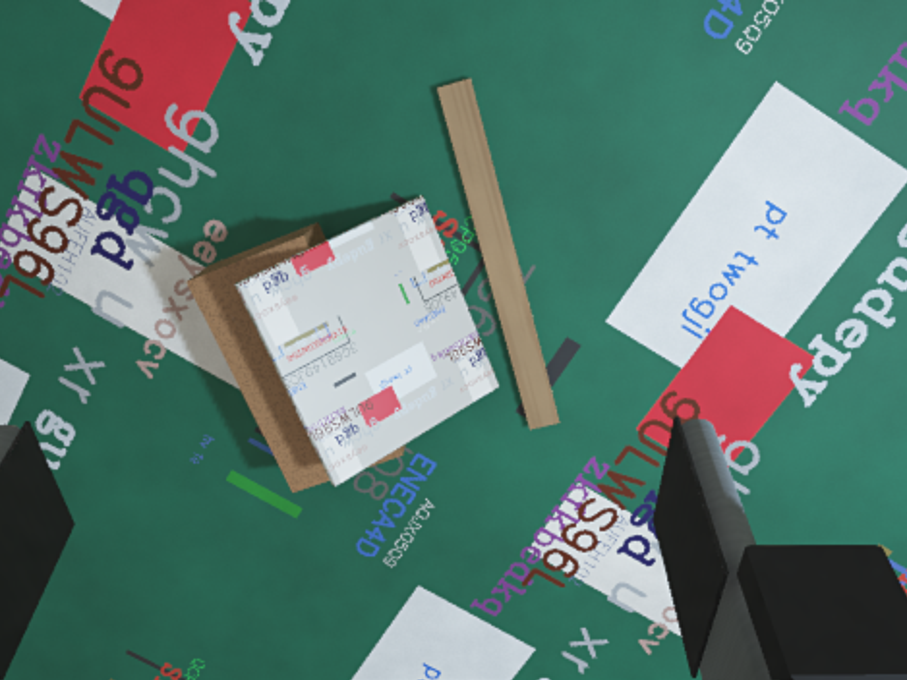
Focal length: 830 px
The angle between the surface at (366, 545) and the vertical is 90°.
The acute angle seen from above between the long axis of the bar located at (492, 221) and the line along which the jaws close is 75°.
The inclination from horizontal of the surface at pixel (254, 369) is 0°.
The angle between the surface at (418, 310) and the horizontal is 34°.
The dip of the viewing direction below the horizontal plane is 72°.
